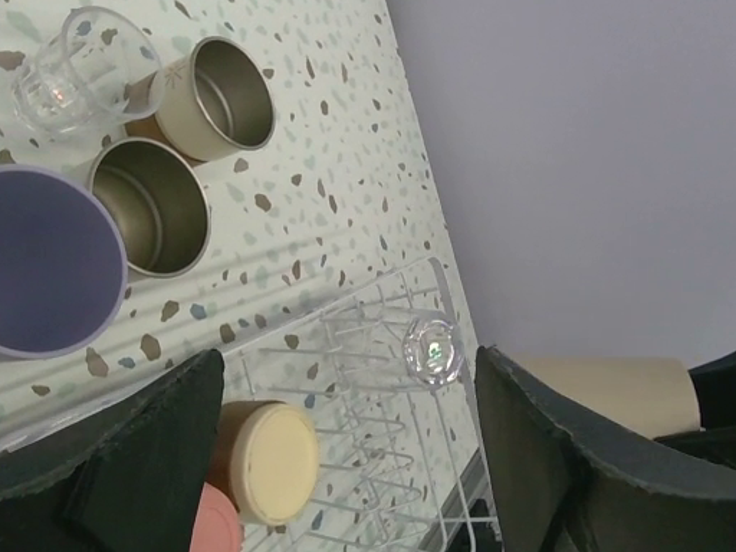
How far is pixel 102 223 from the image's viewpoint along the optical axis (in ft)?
0.829

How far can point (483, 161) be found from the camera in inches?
33.88

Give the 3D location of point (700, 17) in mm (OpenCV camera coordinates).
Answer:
(426, -330, 691)

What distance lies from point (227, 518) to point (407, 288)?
490mm

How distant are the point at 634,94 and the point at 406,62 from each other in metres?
0.349

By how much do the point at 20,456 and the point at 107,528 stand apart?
0.054 ft

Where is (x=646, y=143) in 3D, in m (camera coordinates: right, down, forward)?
(0.381, -0.182, 0.749)

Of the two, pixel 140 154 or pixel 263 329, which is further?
pixel 263 329

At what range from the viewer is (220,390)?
145 millimetres

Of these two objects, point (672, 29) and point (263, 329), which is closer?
point (263, 329)

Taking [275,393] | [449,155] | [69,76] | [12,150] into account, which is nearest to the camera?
[69,76]

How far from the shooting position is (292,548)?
45.6cm

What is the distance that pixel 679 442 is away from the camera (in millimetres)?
350

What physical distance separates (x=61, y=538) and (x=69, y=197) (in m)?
0.208

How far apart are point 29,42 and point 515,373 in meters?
0.371

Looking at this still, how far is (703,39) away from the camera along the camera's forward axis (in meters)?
0.694

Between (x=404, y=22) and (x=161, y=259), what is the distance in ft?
2.265

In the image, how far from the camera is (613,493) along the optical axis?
0.213 feet

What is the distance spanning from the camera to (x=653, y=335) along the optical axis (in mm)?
793

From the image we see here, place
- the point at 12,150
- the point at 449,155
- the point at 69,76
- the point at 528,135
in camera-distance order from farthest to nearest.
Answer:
the point at 449,155 > the point at 528,135 > the point at 12,150 > the point at 69,76

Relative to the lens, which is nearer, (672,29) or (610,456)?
(610,456)

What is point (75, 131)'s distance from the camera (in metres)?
0.341

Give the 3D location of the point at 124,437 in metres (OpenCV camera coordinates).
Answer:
(-0.039, 0.026, 0.090)
